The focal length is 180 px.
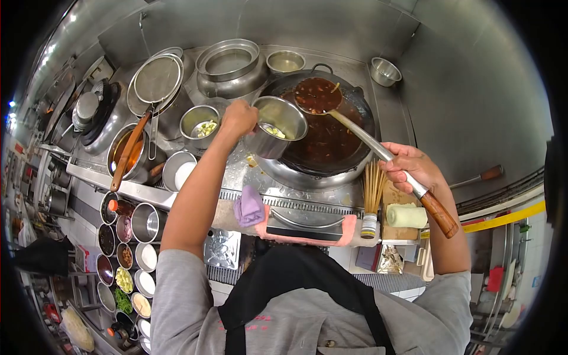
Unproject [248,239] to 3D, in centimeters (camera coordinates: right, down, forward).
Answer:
(-22.6, 40.9, 124.0)

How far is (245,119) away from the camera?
1.131ft

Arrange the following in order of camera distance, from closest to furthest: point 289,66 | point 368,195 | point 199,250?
point 199,250, point 368,195, point 289,66

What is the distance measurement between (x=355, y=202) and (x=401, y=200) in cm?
19.8

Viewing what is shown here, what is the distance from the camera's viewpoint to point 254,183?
687mm

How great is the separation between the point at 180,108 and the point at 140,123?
0.194 metres

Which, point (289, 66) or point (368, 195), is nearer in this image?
point (368, 195)

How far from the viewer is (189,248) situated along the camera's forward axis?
269 millimetres

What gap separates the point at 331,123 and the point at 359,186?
0.282 meters

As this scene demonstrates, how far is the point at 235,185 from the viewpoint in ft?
2.230

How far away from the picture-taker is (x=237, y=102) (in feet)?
1.182

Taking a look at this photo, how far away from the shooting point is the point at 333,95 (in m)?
0.438

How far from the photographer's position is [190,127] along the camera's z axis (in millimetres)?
665

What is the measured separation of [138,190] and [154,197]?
0.324 feet

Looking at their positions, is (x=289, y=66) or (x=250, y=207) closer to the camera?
(x=250, y=207)

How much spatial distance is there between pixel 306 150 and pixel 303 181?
148 millimetres

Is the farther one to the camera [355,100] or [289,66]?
[289,66]

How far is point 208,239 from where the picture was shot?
95.9 cm

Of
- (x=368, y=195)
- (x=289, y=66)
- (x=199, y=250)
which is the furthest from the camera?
(x=289, y=66)

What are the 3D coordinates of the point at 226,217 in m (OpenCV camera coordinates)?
(-0.183, 0.120, 0.589)

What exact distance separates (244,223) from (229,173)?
22.4cm

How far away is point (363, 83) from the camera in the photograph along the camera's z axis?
2.749 feet

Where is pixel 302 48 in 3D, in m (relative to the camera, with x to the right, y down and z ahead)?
(0.133, -0.815, 0.892)
